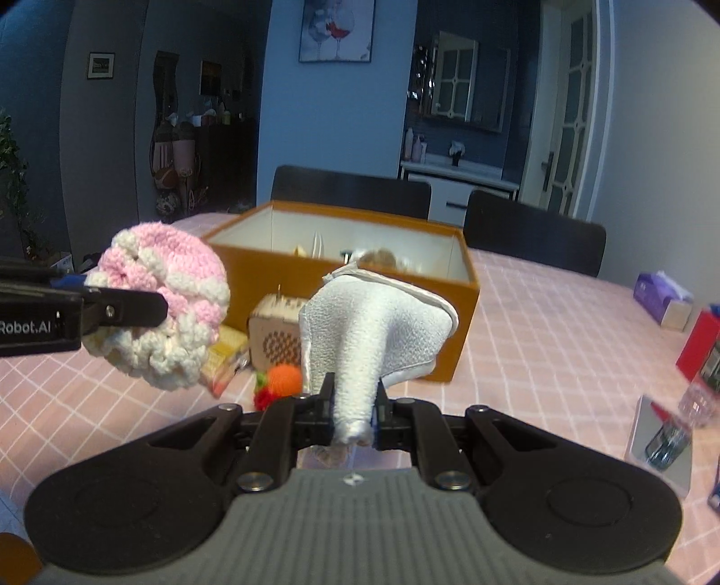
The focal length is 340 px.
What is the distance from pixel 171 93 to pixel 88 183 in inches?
46.82

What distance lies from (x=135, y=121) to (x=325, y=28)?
1.673 metres

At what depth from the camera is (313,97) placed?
1.796 meters

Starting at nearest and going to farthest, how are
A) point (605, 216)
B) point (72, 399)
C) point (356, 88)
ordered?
point (72, 399) → point (605, 216) → point (356, 88)

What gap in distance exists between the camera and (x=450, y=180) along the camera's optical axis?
1981 mm

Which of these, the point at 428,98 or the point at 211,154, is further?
the point at 211,154

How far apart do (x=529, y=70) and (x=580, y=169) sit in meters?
1.162

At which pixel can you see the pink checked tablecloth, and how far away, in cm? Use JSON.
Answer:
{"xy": [541, 333], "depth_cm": 45.3}

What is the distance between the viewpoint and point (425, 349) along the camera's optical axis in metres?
0.151

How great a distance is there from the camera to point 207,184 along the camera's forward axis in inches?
111.34

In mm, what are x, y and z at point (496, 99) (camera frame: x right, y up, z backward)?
(1018, 1448, -2084)

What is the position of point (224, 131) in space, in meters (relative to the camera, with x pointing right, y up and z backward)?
(-1.325, 1.594, -2.875)

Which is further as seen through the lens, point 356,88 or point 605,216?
point 356,88

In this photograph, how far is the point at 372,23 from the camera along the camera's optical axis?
152.1cm

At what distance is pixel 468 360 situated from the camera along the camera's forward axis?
1.245 ft

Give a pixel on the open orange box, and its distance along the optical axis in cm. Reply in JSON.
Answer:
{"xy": [455, 288], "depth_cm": 29.1}

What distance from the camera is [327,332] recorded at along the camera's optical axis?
15.1cm

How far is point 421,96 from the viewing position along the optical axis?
6.944ft

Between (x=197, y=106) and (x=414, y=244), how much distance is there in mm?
3370

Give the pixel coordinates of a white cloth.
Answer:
[374,324]
